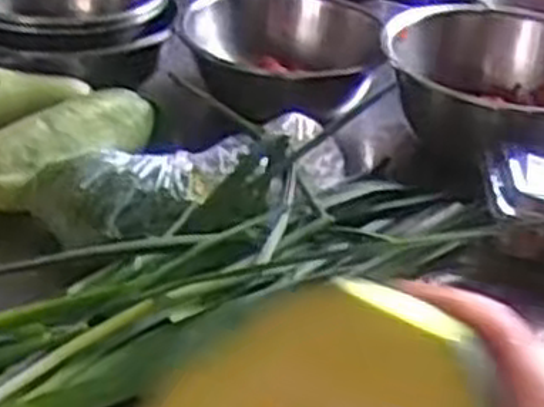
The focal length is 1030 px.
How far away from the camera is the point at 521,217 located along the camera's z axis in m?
0.80

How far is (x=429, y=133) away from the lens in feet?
3.08

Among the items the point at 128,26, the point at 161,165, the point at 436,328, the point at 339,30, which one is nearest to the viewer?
the point at 436,328

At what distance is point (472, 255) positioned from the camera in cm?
81.7

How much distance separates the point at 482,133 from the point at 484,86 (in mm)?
212

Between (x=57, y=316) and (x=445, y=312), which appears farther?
(x=57, y=316)

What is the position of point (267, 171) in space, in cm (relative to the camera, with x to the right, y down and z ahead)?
(-0.4, -2.5, 80.5)

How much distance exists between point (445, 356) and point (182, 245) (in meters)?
0.39

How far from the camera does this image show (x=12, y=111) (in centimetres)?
89.9

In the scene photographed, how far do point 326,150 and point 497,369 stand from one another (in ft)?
1.85

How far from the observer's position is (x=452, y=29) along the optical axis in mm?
1077

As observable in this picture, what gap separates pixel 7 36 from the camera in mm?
974

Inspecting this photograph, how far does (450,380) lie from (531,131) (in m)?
0.60

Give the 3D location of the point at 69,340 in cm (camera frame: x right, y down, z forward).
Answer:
(-12.6, 8.6, 64.7)

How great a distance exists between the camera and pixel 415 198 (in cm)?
84.5

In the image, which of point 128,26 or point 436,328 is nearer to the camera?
point 436,328

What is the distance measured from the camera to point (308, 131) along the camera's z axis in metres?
0.88

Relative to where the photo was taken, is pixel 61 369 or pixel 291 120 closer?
pixel 61 369

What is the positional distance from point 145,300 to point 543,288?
34.1 centimetres

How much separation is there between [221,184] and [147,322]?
0.577ft

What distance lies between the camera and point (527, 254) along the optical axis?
0.82m

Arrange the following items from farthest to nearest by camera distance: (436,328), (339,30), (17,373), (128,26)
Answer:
(339,30)
(128,26)
(17,373)
(436,328)

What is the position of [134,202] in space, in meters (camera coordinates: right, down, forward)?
(-0.103, 0.000, 0.783)
